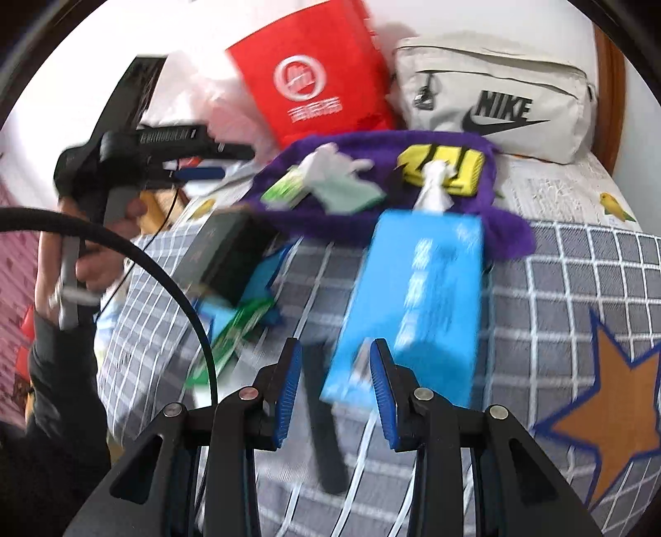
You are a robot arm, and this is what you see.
**Compute the depth of point (451, 395) in camera coordinates.**
11.7 cm

**Is point (284, 369) nearer than 17 cm to the camera or not? Write 1 for yes and 0 for no.**
1

**please estimate depth for point (286, 304)**
26.0 cm

**camera distance: point (354, 432) less than point (133, 300)? Write 1 for yes and 0 for no.**
1

**What's the 3D distance point (158, 182) to point (286, 304)?**
19.1 cm

